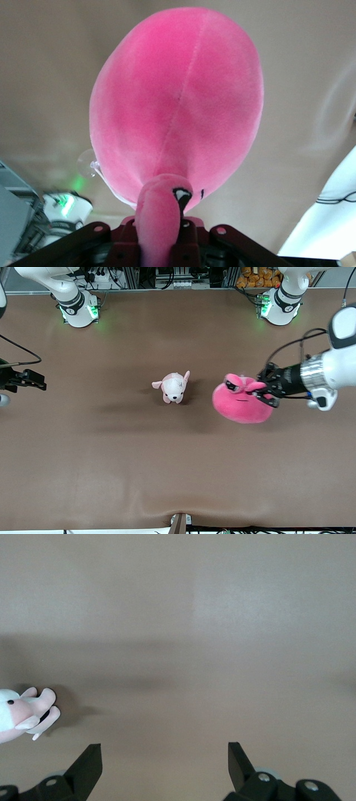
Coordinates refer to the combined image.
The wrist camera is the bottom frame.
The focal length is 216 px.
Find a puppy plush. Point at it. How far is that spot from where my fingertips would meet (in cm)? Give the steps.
Where the fingertips would meet: at (165, 746), depth: about 16.4 cm
Puppy plush: at (25, 715), depth: about 47.5 cm
Ahead = object depth - fingertip depth = 47.5 - 16.4 = 31.1 cm
Right of the fingertips: about -33.3 cm
Down from the fingertips: about 4.4 cm
Straight-line distance = sqrt(ahead^2 + right^2 + down^2) = sqrt(31.1^2 + (-33.3)^2 + 4.4^2) = 45.8 cm
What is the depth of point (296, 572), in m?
0.477
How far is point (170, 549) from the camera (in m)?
0.489
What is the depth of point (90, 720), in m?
0.596
